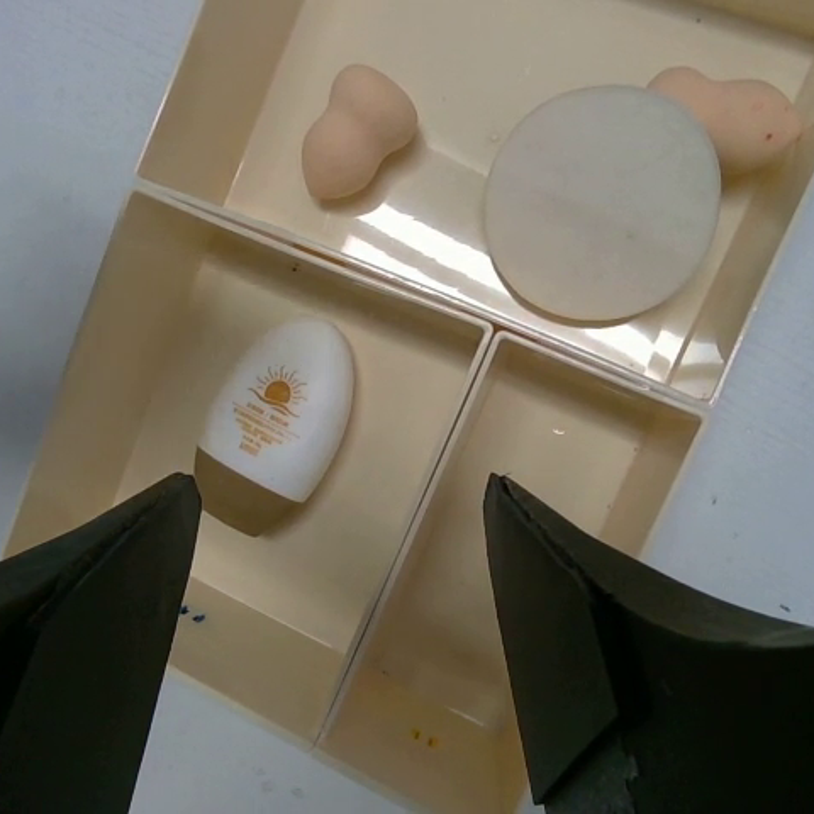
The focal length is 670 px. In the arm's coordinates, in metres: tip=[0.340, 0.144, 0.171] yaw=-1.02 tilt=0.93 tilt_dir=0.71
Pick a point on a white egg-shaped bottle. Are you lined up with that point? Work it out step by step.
White egg-shaped bottle: pixel (278, 411)
Spot straight below the gripper: (426, 461)
Gap right in the picture ~ -0.060 m
Gap up in the picture ~ 0.022 m
Picture right, in the arm's axes = (cos(yaw), sin(yaw)) = (cos(-1.02), sin(-1.02)) = (0.523, -0.852)
Picture up, in the arm's axes = (-sin(yaw), cos(yaw)) = (0.852, 0.523)
Move = gap right * picture right + gap up * picture up = -0.060 * (0.523, -0.852) + 0.022 * (0.852, 0.523) = (-0.013, 0.063) m
Target = tip + move = (0.340, 0.144) + (-0.013, 0.063) = (0.327, 0.207) m
Length of the move = sqrt((-0.013)**2 + 0.063**2) = 0.064 m
Lined up (within 0.02 m)? 0.064 >= 0.02, so no
